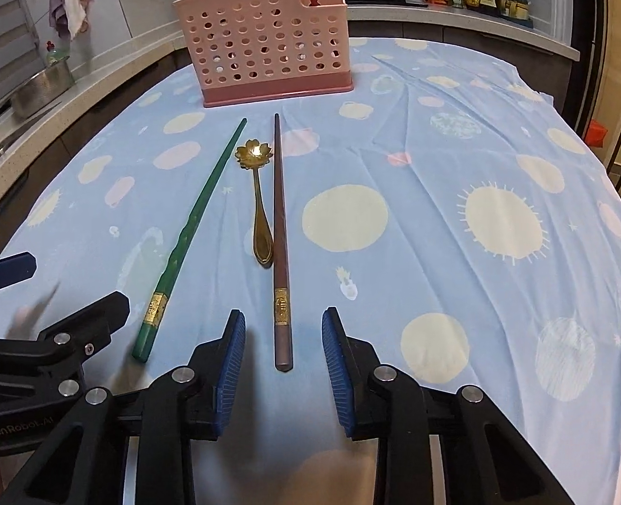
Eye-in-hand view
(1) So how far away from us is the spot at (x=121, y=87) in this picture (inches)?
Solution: 19.9 inches
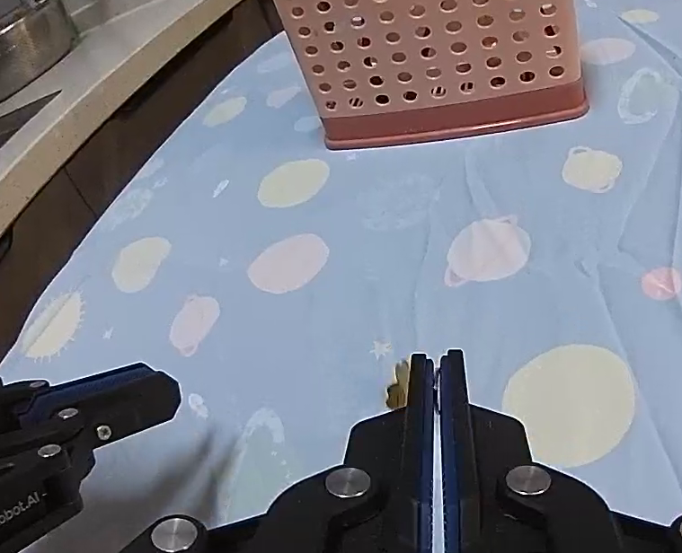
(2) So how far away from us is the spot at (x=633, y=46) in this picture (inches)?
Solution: 14.1 inches
